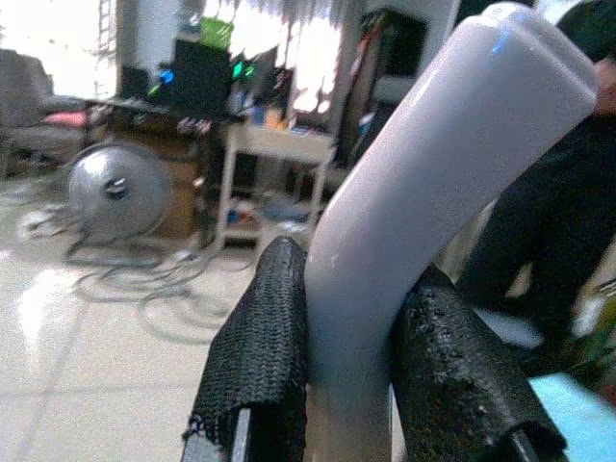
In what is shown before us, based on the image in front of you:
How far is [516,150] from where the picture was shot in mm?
67

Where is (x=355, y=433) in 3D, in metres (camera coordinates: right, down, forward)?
(0.010, 0.044, 0.084)

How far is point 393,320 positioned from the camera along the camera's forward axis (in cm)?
7.2

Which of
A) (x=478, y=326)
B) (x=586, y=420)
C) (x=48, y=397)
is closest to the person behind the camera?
(x=478, y=326)

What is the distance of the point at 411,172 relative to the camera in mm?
68

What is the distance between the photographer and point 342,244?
73 millimetres

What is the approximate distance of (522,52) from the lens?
0.207 feet

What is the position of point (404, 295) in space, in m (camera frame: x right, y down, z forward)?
(0.018, 0.012, 0.071)

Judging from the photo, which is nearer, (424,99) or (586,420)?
(424,99)

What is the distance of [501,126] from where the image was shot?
0.07 m

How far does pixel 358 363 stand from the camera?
7.7 centimetres

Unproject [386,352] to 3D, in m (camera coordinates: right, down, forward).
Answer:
(0.015, 0.024, 0.076)

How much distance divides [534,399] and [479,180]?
0.116ft

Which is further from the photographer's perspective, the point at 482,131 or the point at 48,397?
the point at 48,397

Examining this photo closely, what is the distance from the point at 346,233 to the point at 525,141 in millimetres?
35

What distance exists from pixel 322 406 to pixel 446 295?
0.116 feet

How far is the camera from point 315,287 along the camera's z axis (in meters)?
0.08

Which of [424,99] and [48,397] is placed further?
[48,397]

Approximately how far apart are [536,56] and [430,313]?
46 mm

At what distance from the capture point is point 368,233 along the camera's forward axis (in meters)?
0.07

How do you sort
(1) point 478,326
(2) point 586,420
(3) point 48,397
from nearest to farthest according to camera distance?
(1) point 478,326, (2) point 586,420, (3) point 48,397

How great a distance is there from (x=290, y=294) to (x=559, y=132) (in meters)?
0.06
